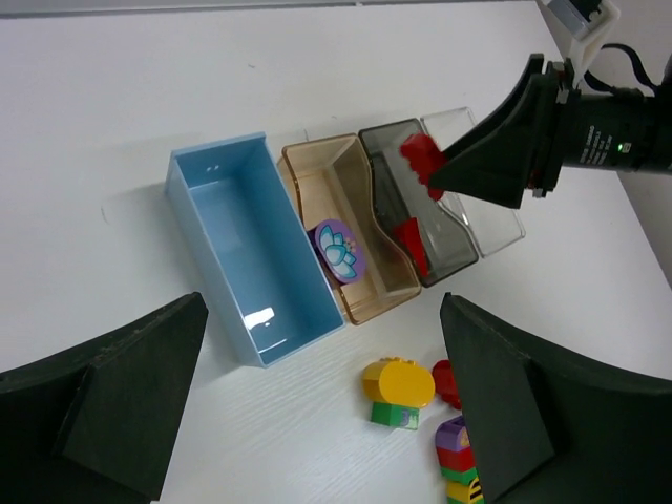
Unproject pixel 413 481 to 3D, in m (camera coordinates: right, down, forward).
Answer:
(0.071, 0.221, 0.395)

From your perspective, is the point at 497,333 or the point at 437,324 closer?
the point at 497,333

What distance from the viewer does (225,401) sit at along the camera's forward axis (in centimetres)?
33.5

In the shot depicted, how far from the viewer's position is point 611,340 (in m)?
0.588

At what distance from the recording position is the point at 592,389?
6.2 cm

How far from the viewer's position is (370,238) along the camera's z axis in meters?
0.421

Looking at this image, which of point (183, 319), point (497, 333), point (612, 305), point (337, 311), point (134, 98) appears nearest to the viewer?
point (497, 333)

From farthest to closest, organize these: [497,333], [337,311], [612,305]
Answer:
[612,305] > [337,311] > [497,333]

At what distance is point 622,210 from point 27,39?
814 millimetres

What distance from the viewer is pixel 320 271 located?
32.2 centimetres

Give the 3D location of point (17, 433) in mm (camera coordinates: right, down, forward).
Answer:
(-50, 28, 63)

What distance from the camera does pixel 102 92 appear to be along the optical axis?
1.136 ft

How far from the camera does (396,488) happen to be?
1.263 ft

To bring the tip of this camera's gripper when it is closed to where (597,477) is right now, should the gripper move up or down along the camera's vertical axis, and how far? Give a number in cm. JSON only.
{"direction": "down", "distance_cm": 1.7}

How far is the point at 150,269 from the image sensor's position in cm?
33.3

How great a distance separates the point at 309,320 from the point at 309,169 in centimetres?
15.5

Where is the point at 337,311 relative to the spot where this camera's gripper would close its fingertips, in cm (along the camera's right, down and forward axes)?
(0.5, 2.7, 17.2)

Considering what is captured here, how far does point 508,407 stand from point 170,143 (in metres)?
0.356

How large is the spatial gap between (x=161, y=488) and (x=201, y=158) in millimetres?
247

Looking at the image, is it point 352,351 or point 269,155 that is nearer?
point 269,155

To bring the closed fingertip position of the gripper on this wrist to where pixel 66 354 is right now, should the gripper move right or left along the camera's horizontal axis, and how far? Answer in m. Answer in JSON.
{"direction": "left", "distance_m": 0.055}

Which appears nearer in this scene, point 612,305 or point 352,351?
point 352,351

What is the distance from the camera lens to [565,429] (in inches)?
2.72

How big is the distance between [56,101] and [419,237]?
0.341 m

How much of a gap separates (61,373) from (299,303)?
11.56 inches

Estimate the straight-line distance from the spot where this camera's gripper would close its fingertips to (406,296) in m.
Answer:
0.226

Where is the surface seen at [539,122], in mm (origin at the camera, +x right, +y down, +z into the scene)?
(143, -93, 292)
